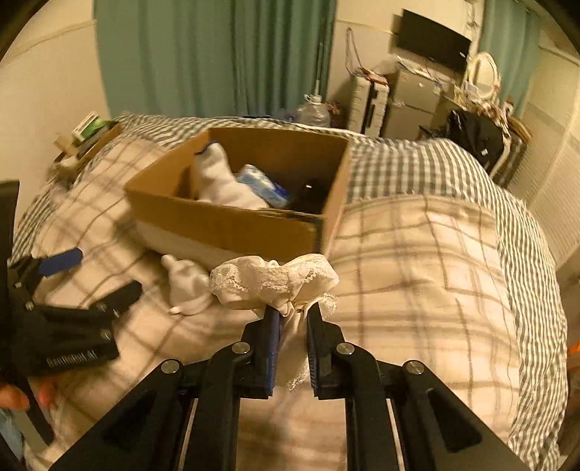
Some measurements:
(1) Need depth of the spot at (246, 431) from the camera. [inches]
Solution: 4.2 in
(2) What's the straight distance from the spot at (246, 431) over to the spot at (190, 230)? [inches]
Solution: 6.7 in
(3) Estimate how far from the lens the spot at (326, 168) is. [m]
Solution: 0.313 m
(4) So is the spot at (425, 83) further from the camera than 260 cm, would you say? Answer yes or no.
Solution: no
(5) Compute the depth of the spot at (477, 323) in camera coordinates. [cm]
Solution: 14.6 cm
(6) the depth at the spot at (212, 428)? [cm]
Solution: 3.8 cm
